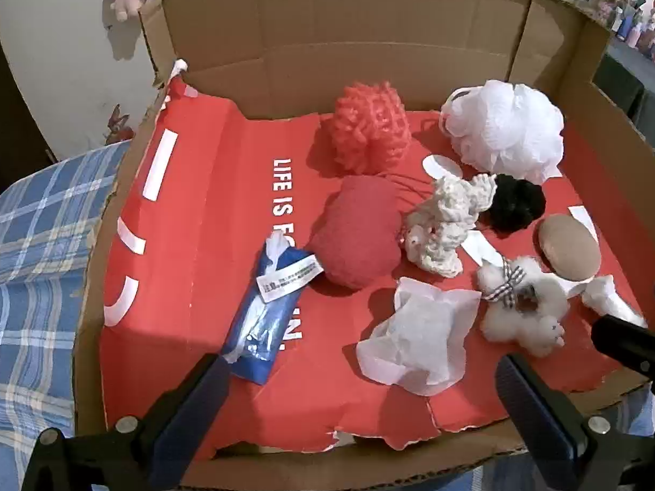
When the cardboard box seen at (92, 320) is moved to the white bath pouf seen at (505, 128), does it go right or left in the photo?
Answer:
right
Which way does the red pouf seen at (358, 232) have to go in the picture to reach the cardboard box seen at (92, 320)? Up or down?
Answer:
down
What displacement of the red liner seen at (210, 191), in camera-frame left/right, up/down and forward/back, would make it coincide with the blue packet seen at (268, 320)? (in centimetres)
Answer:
right 5.1, then down 7.3, then back 3.6
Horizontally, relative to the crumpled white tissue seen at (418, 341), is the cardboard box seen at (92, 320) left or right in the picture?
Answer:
left
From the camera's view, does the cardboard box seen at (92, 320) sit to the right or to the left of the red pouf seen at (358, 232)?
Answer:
left
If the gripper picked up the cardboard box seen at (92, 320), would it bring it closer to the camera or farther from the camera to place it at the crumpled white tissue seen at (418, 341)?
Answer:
farther
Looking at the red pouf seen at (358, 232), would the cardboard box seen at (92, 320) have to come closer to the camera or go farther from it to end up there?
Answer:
farther
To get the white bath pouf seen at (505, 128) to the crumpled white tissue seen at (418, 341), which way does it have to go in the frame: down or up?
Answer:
down
